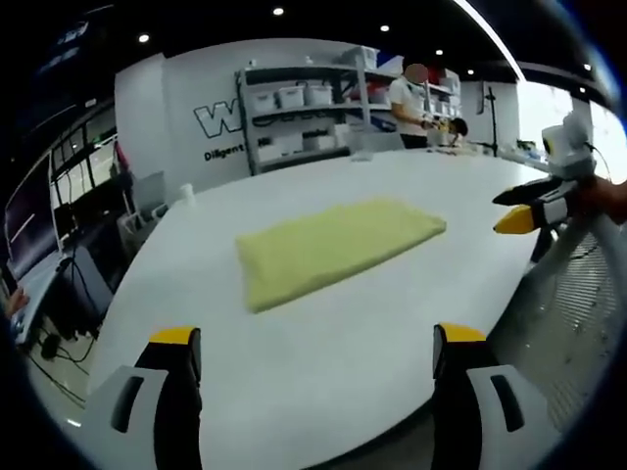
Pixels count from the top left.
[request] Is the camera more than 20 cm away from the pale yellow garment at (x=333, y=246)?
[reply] Yes.
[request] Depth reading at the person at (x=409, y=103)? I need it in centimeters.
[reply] The person at (x=409, y=103) sits about 141.0 cm away.
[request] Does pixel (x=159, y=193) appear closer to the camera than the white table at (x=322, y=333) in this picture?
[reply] No.
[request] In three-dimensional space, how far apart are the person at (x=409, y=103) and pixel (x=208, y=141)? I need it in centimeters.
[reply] ~231.8 cm
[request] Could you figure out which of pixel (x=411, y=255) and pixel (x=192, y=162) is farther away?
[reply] Pixel (x=192, y=162) is further away.
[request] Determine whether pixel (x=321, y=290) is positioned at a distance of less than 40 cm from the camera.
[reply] Yes.
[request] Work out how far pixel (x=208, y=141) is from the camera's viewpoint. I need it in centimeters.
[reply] Pixel (x=208, y=141) sits about 218.7 cm away.
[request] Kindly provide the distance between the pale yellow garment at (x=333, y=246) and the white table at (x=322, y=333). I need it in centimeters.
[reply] Close to 16.8 cm.
